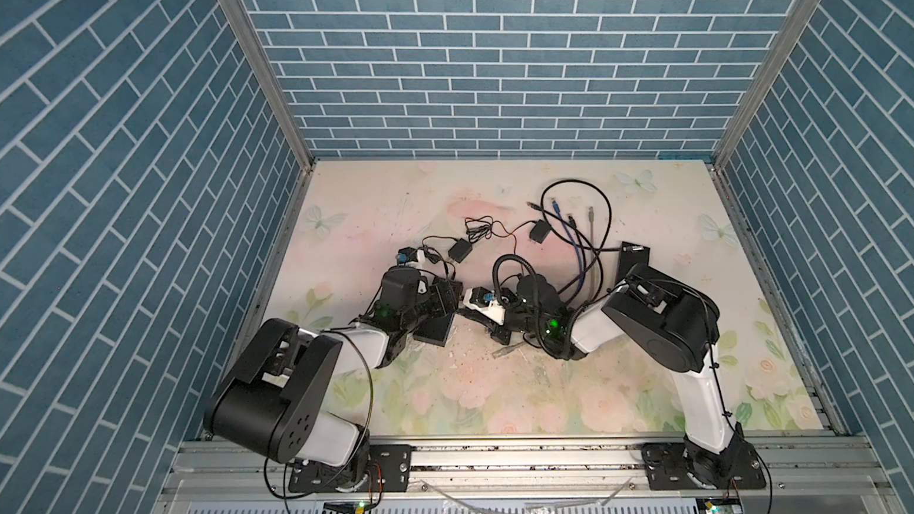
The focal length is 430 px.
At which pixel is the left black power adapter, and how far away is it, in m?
(462, 249), 1.030 m
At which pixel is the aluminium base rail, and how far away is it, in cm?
(408, 491), 73.3 cm
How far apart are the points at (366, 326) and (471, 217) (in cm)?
48.1
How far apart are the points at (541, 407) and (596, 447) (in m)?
0.117
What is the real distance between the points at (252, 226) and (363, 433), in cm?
57.7
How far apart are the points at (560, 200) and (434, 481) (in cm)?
67.9
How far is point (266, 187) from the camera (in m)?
1.071
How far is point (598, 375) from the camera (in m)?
0.861
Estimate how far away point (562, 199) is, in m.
1.141
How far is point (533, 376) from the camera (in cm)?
85.9
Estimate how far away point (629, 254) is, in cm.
101.0
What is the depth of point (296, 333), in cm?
51.4
